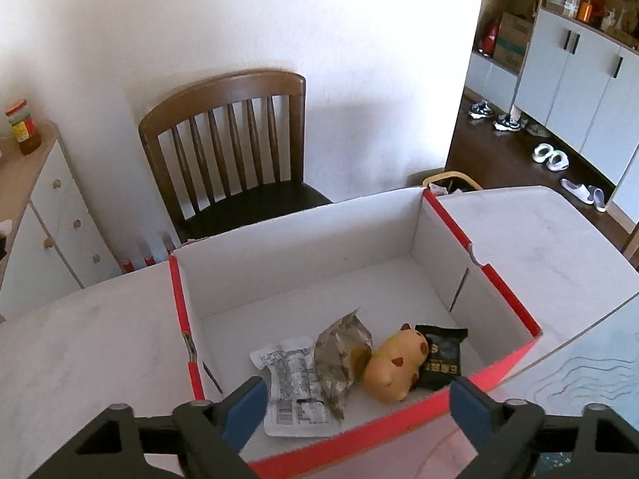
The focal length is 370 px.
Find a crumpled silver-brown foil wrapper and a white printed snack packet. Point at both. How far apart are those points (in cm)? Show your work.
Crumpled silver-brown foil wrapper: at (341, 361), depth ≈ 32.7 cm
White printed snack packet: at (291, 388), depth ≈ 33.7 cm
Difference in the image plane ≈ 5.5 cm
Depth difference = 33.7 − 32.7 = 1.0 cm
Distance = √(difference in the image plane² + depth difference²) = √(5.5² + 1.0²) = 5.6 cm
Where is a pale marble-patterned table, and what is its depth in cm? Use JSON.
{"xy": [90, 341], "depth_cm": 36.0}
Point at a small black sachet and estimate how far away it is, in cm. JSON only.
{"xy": [442, 358], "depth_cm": 35.4}
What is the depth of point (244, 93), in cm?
81.5
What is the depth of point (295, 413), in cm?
32.8
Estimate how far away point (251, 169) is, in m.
1.011
